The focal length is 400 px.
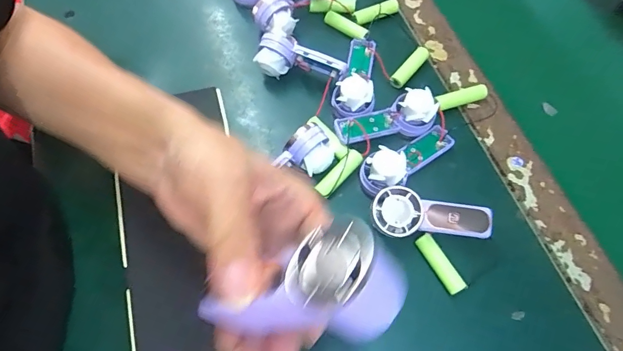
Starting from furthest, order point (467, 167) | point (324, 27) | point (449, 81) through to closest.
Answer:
1. point (324, 27)
2. point (449, 81)
3. point (467, 167)

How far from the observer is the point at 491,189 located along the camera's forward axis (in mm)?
357

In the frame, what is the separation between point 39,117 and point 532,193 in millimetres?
410

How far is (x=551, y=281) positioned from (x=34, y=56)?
442mm

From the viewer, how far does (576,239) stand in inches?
13.12

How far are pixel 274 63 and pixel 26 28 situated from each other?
0.665 ft

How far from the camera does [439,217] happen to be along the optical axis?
320mm

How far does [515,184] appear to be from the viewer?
0.359 meters

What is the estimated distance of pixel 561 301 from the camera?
318mm

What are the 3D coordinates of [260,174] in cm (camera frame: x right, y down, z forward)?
(-2.9, 0.0, 23.3)

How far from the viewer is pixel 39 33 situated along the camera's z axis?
317mm

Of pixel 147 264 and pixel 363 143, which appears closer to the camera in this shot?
pixel 147 264

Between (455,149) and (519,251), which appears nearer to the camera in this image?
(519,251)

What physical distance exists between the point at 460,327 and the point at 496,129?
185 millimetres

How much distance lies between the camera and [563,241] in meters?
0.333

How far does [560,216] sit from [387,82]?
0.642 feet

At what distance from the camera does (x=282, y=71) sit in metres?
0.402

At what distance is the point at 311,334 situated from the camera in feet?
0.673

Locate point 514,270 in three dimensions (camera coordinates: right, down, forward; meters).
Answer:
(0.165, 0.077, 0.327)

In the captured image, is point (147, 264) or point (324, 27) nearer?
point (147, 264)

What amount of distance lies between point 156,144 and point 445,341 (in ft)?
0.829

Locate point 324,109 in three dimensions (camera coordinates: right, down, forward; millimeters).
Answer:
(13, -65, 400)

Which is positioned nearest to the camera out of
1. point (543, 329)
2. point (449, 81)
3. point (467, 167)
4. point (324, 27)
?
point (543, 329)
